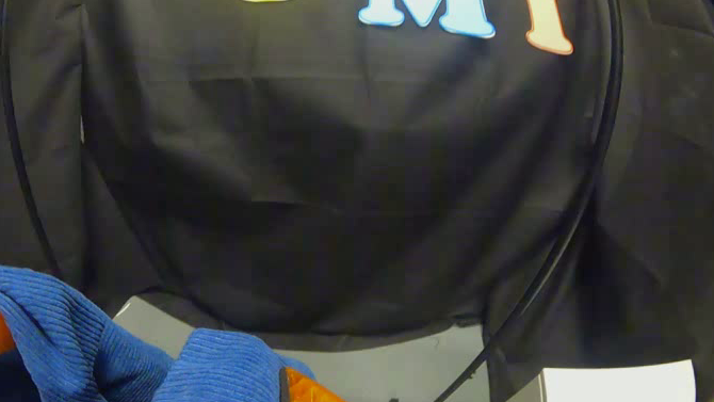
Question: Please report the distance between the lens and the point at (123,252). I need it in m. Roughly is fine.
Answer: Roughly 0.99 m.

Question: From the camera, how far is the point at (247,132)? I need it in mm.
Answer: Roughly 847 mm.

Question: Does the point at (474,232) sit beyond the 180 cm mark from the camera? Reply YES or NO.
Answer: NO.

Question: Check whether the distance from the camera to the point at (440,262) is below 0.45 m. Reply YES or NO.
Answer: NO.

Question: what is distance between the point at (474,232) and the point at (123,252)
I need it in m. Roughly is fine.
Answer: Roughly 1.21 m.

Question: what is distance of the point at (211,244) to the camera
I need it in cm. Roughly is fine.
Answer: Roughly 99 cm.

